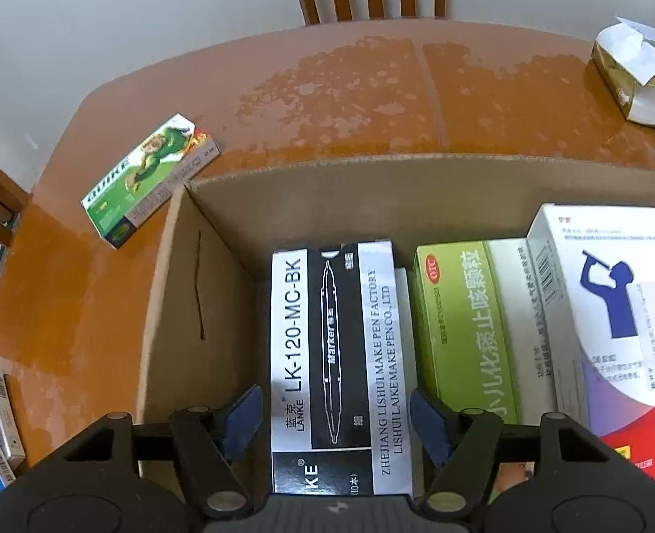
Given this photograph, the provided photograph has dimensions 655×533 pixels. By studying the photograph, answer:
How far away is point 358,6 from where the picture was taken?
0.787 m

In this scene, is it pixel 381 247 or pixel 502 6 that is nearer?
pixel 381 247

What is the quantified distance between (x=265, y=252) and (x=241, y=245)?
0.048 ft

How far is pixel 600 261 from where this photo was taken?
0.131 meters

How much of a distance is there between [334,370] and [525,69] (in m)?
0.372

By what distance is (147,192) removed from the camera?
28.2cm

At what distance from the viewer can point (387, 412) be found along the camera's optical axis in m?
0.156

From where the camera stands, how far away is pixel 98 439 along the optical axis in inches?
2.54

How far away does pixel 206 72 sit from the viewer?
39.1 centimetres

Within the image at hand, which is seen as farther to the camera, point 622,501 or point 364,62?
point 364,62

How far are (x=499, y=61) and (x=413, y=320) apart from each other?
323 millimetres

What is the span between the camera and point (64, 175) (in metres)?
0.365

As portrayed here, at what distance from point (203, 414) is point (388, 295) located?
0.113m

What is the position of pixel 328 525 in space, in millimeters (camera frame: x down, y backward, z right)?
(40, -48, 0)

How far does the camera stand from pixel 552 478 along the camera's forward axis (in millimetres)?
54

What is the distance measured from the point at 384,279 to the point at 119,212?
0.760 feet

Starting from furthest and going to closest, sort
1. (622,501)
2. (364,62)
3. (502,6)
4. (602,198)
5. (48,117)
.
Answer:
(48,117)
(502,6)
(364,62)
(602,198)
(622,501)

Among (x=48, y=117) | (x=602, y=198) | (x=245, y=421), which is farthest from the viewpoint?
(x=48, y=117)

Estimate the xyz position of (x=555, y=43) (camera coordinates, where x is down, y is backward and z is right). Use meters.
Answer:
(-0.293, -0.344, 0.283)

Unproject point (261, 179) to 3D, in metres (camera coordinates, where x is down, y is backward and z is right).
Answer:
(-0.037, -0.154, -0.028)

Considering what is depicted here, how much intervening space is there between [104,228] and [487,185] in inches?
11.26

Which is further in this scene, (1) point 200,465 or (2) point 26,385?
(2) point 26,385

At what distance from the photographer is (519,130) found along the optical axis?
0.921 ft
